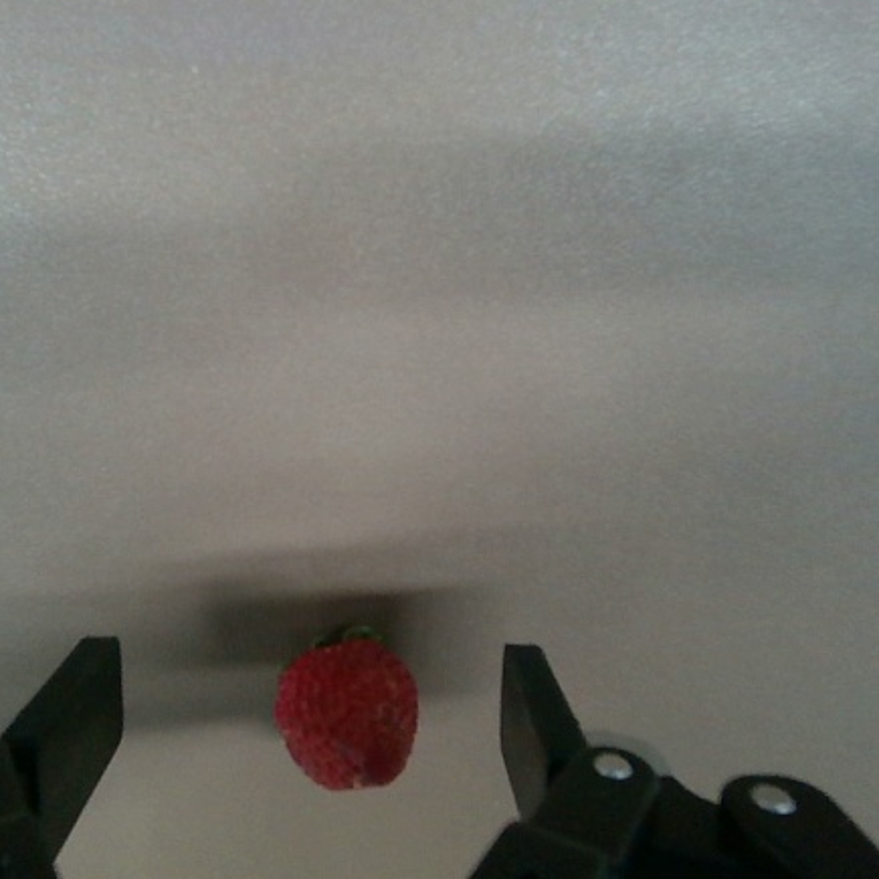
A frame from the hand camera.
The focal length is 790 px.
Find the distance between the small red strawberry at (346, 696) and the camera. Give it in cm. Roughly 15.4 centimetres
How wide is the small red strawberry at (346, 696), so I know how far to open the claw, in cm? Roughly 2.8 centimetres
